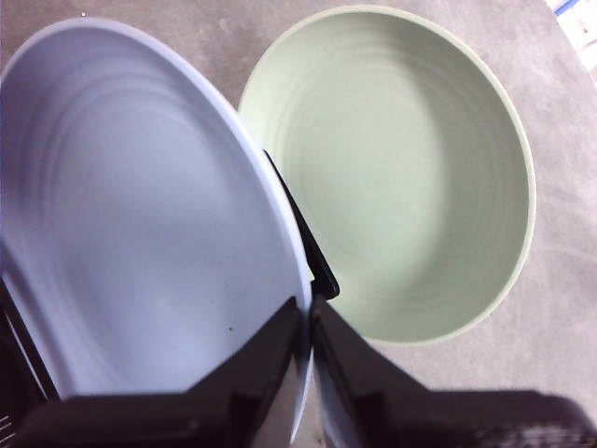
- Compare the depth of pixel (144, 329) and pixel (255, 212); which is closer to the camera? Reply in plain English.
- It's pixel (255, 212).
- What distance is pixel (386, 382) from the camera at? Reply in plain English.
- About 8.1 centimeters.
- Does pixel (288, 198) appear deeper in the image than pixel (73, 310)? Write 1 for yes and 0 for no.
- 1
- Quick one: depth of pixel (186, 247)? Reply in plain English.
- About 16.1 centimeters.
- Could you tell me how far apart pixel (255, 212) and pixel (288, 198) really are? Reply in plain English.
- Just about 13.4 centimeters.
